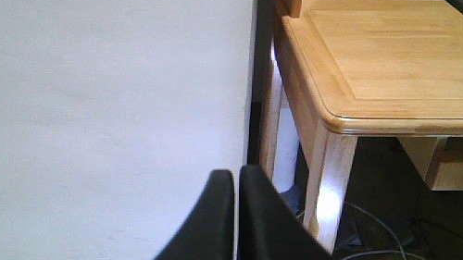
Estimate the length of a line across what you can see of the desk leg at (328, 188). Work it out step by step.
True size ≈ 4.9 cm
Endpoints: (307, 184), (344, 192)
Size in the image = sqrt((344 - 307)^2 + (192 - 184)^2) = 38 px
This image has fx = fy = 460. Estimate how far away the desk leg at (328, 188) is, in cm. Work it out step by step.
Depth = focal length * true size / size in the image = 460 * 4.9 / 38 = 59.3 cm
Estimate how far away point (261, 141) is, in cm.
112.3
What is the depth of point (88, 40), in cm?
74.5
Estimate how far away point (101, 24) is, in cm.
73.4
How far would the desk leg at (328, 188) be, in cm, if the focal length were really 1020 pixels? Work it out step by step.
Depth = focal length * true size / size in the image = 1020 * 4.9 / 38 = 131.5 cm
